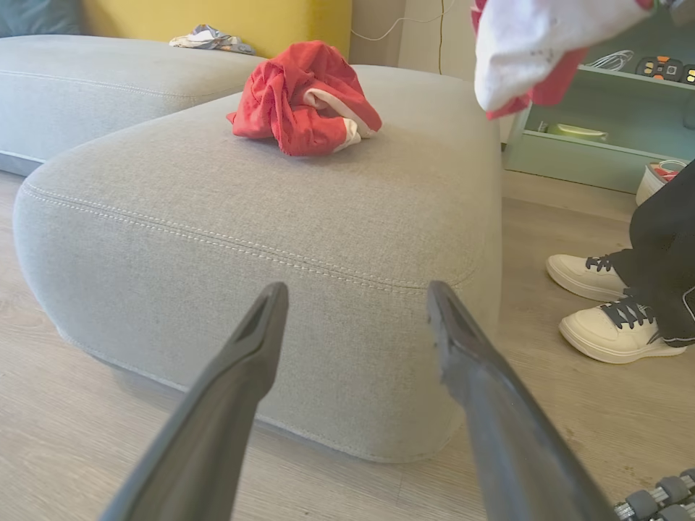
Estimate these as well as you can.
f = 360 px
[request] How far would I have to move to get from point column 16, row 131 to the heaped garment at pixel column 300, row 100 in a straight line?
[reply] 97.1 centimetres
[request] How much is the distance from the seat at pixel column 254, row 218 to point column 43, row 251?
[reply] 25.0 centimetres
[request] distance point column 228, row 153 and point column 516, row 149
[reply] 136.1 centimetres
